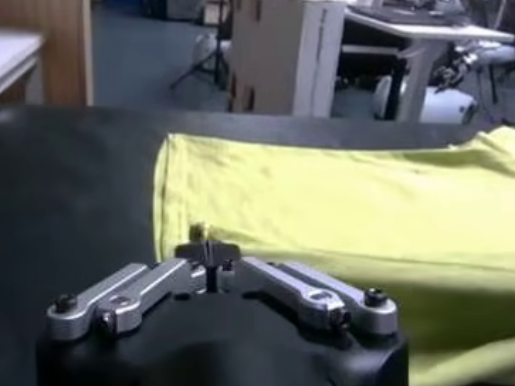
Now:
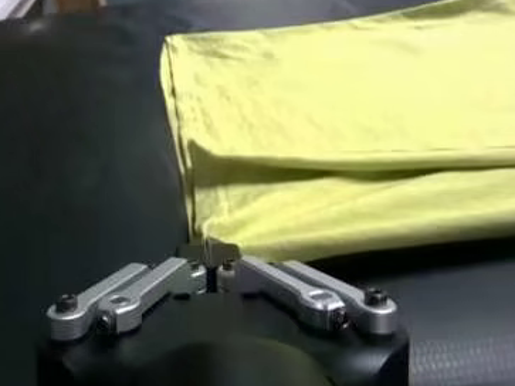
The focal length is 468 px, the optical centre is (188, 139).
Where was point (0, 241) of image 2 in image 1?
out of view
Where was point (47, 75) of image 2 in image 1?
out of view
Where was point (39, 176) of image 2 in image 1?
out of view
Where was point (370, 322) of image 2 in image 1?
on the gripper
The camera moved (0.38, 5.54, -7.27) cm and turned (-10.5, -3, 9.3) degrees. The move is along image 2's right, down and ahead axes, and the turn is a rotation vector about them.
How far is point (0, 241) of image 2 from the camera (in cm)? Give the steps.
In image 1: out of view, so can't triangulate
Depth by eye ≈ 28.7 cm
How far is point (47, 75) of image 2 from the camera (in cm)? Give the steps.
In image 1: out of view, so can't triangulate
Depth by eye ≈ 49.4 cm
